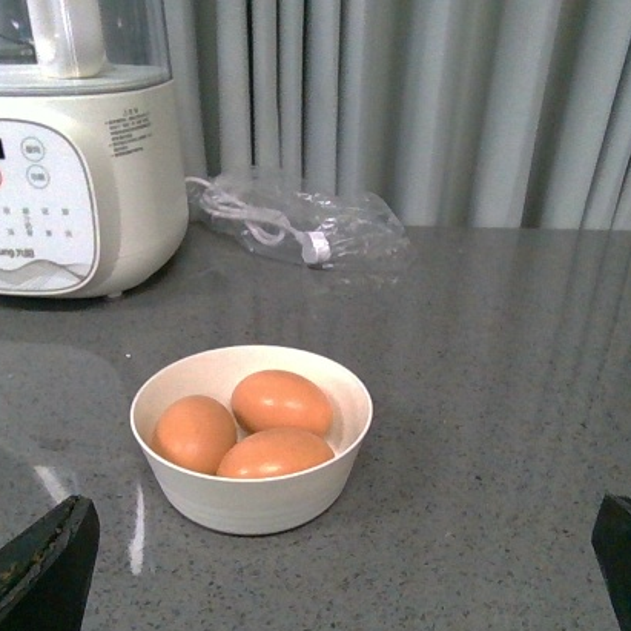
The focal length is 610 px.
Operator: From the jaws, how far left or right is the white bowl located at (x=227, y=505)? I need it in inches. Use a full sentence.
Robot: The off-center distance of the white bowl located at (x=227, y=505) from the gripper centerline is 1.3 inches left.
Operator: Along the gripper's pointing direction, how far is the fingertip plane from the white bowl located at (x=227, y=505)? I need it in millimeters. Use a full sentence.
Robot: Counting only the direction the gripper points, the white bowl located at (x=227, y=505) is ahead of the jaw tips by 130 millimeters.
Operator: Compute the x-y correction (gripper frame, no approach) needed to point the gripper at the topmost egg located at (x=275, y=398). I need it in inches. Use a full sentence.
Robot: To center the topmost egg located at (x=275, y=398) on the tool axis, the gripper moves 0.5 inches left and 4.1 inches down.
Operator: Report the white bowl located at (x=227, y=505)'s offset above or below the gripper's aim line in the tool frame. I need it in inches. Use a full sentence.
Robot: The up/down move of the end effector in its own frame that lines it up with the white bowl located at (x=227, y=505) is 4.5 inches down.
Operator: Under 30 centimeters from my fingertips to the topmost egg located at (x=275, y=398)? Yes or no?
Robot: Yes.
